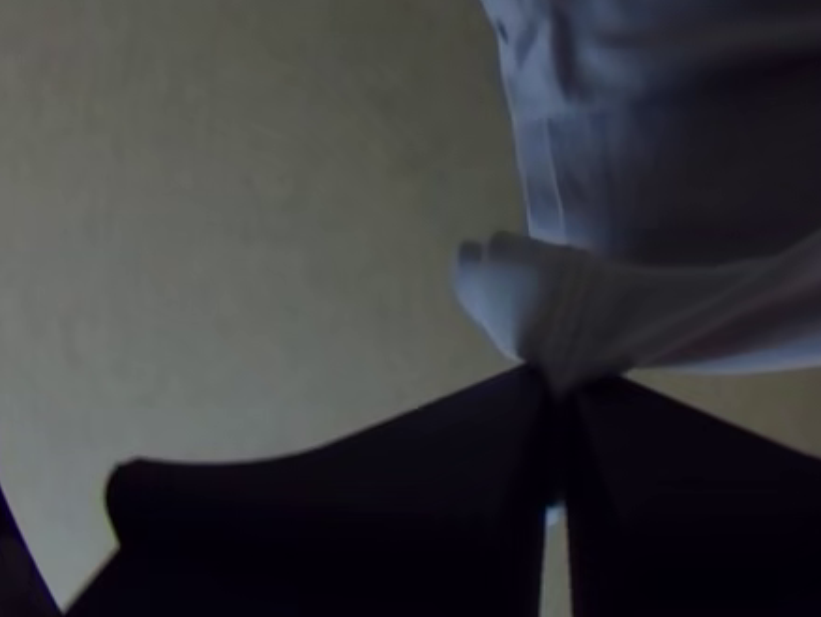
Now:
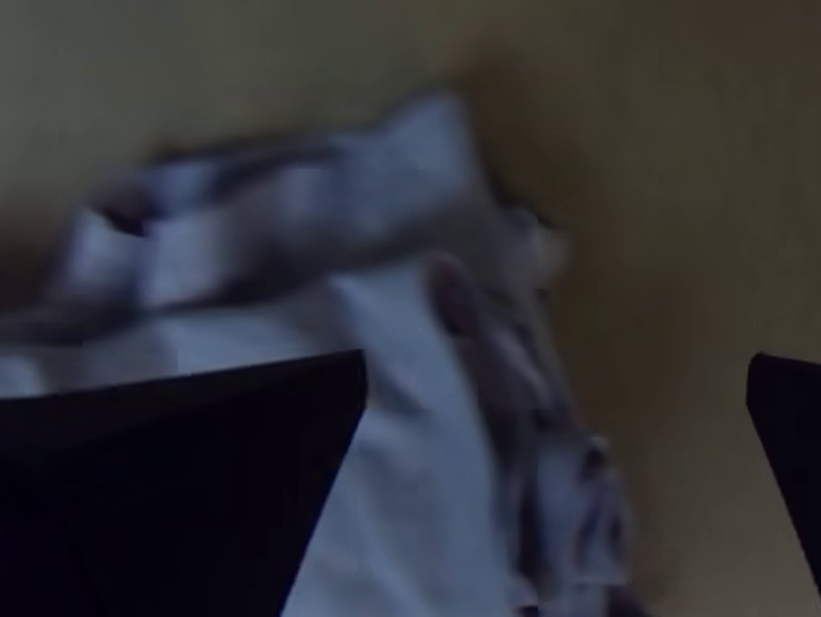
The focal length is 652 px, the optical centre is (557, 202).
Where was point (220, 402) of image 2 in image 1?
on the gripper
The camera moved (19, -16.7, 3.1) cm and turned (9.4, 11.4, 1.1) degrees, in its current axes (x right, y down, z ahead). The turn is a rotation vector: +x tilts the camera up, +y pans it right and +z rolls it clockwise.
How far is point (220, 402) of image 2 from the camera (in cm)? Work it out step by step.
Match in image 1: it moves with the camera, so can't triangulate
Depth by eye ≈ 6.1 cm
